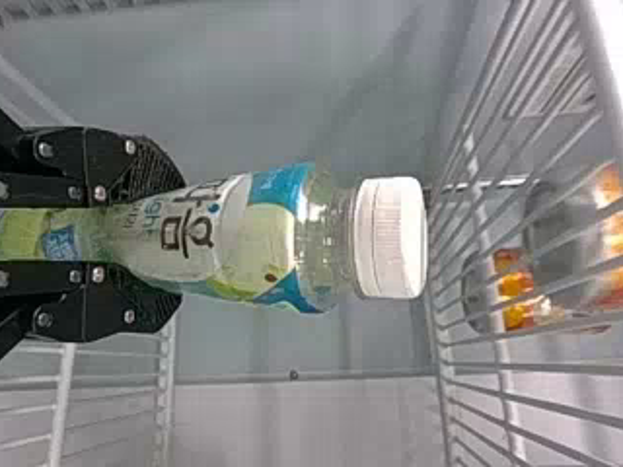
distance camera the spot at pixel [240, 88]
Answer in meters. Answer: 0.282 meters
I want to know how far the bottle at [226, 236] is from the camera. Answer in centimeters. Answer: 14.3 centimeters
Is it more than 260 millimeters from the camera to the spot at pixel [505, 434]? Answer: yes
